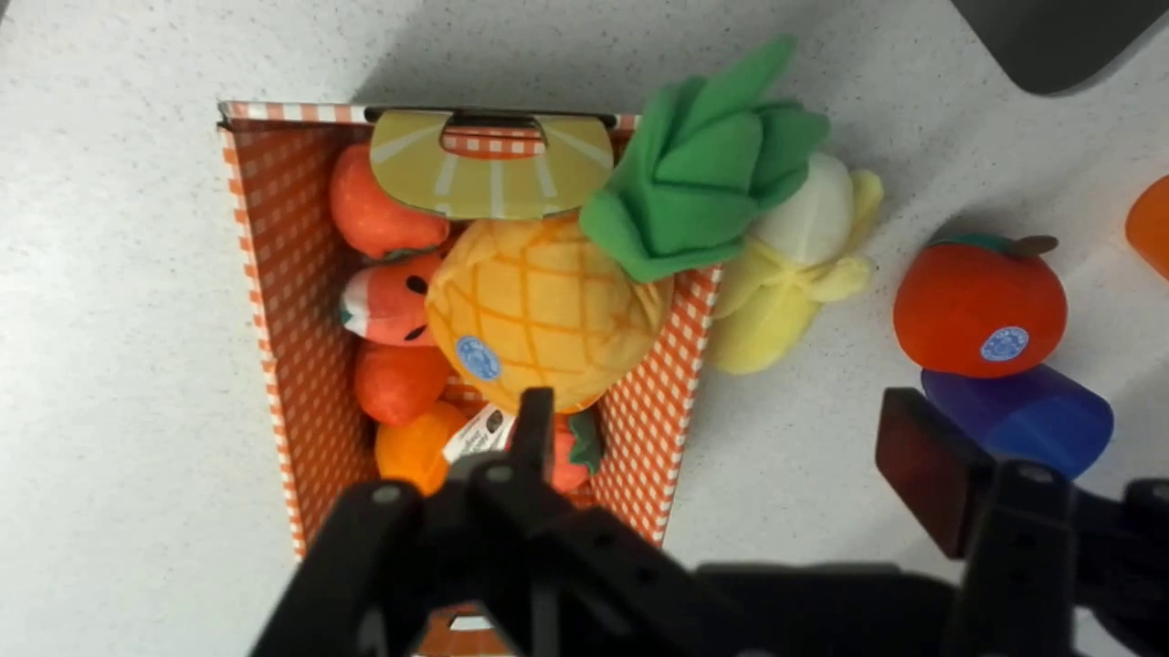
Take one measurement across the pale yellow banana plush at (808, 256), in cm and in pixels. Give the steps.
Physical size ≈ 12.3 cm
Edges: (716, 366), (876, 177)
Apparent size = sqrt((876 - 716)^2 + (366 - 177)^2) = 248 px
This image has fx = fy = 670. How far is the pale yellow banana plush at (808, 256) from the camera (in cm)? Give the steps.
Distance = focal length * physical size / apparent size = 670 * 12.3 / 248 = 33.2 cm
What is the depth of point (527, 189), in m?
0.215
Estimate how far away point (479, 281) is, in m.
0.233
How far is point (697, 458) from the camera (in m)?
0.448
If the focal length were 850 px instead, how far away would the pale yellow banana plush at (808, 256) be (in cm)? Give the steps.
Distance = focal length * physical size / apparent size = 850 * 12.3 / 248 = 42.2 cm
